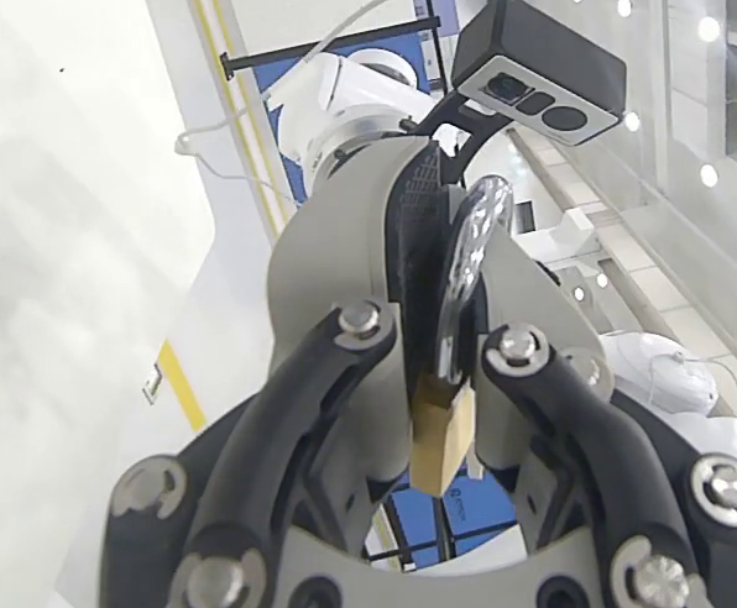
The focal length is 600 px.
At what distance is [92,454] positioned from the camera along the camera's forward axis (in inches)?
19.48

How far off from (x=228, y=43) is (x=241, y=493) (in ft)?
11.241

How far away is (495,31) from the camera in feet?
0.652

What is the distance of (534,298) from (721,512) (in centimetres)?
4.4

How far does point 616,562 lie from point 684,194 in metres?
8.795

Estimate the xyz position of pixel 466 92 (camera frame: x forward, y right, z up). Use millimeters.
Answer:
(222, 38, 83)

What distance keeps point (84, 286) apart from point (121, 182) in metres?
0.128

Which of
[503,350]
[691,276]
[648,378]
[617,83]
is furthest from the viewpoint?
[691,276]

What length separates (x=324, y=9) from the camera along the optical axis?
9.708 ft

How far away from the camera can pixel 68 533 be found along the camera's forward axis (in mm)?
456

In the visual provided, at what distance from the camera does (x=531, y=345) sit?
9.0 cm

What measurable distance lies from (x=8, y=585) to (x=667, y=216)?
29.140ft

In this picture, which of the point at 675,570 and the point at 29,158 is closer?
the point at 675,570

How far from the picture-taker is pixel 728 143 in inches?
261.10

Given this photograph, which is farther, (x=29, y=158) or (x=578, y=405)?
(x=29, y=158)

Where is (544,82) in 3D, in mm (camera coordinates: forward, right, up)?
(205, 65, 82)

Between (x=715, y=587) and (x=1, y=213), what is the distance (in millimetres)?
449

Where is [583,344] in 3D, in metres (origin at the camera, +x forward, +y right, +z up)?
(0.099, 0.036, -0.007)

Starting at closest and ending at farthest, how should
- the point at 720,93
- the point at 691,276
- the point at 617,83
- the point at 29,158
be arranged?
the point at 617,83 → the point at 29,158 → the point at 720,93 → the point at 691,276

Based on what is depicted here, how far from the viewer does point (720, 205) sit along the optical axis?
281.15 inches

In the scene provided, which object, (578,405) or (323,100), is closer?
(578,405)

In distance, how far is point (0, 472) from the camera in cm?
39.4

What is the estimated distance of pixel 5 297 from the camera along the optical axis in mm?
407
